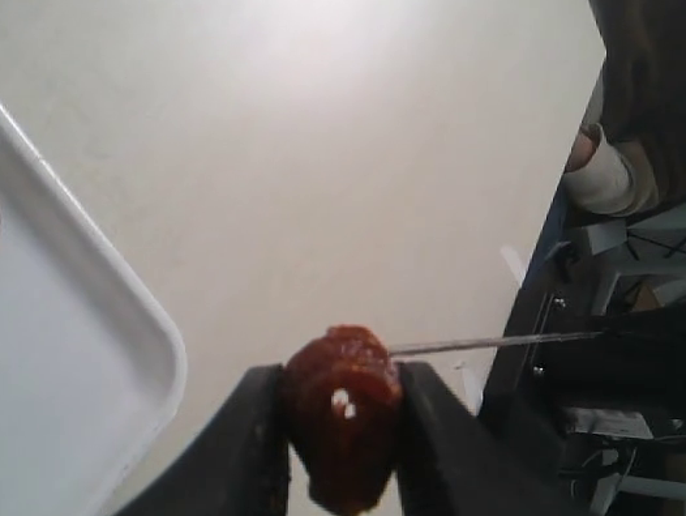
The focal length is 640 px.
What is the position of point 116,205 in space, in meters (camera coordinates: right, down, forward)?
(-0.097, -0.022, 0.274)

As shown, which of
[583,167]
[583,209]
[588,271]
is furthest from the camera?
[588,271]

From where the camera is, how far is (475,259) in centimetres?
50.2

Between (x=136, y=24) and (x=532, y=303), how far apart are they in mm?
377

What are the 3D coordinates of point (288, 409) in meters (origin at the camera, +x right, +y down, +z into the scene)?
(-0.009, 0.025, 0.108)

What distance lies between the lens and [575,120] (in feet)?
2.251

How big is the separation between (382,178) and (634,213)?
1.003m

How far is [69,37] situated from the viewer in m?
0.264

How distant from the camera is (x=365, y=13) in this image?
0.422 m

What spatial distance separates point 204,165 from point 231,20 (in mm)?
82

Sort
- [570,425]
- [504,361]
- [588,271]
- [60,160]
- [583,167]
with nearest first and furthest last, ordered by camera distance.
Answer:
[60,160]
[504,361]
[570,425]
[583,167]
[588,271]

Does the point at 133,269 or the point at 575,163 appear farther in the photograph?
the point at 575,163

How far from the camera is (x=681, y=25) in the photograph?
1.052 meters

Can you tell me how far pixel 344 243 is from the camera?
38.6 cm

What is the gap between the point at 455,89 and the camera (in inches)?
19.78

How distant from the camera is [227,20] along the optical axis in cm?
33.0

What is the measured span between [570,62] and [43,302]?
616 mm

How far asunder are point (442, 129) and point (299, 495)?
280mm

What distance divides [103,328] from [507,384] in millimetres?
324

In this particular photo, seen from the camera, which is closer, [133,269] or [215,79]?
[133,269]

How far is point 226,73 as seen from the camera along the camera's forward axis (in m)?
0.327

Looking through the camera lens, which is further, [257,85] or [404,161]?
[404,161]

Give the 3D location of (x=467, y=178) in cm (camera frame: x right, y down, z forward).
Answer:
(9.7, -6.2, 50.4)
